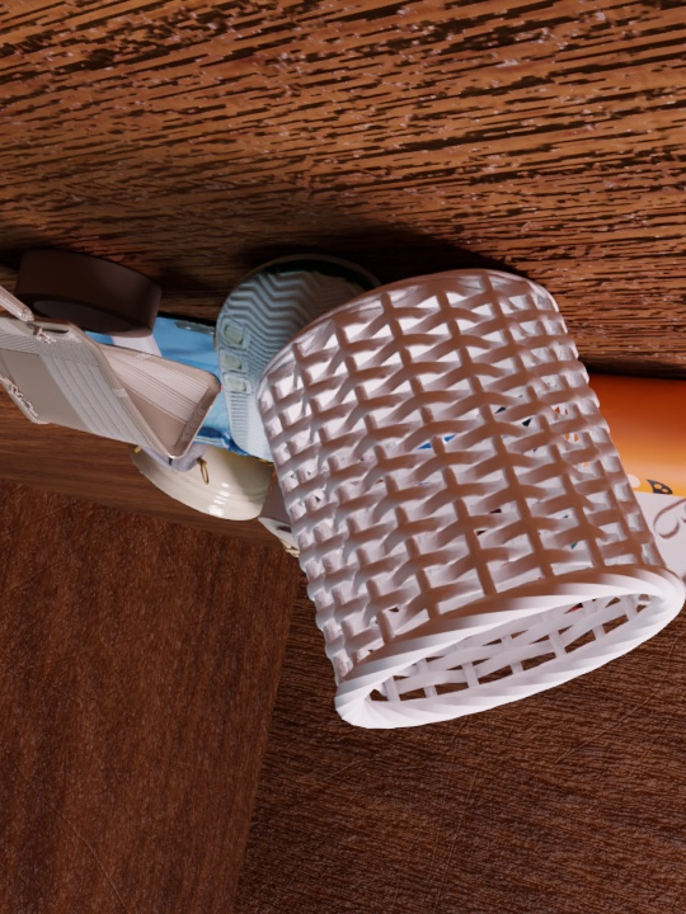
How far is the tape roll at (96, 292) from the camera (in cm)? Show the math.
Opposite edges: (17, 276), (158, 310)
Actual size across the view ≈ 9.9 cm
Size in pixels = √((158 - 17)² + (310 - 276)²) = 145 px
Focal length ≈ 1170 px
Distance = focal length × actual size / size in pixels = 1170 × 9.9 / 145 = 79.9 cm
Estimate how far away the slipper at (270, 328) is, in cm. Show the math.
Opposite edges: (351, 262), (238, 447)
Actual size across the view ≈ 14.1 cm
Size in pixels = √((351 - 238)² + (447 - 262)²) = 217 px
Distance = focal length × actual size / size in pixels = 1170 × 14.1 / 217 = 76.0 cm
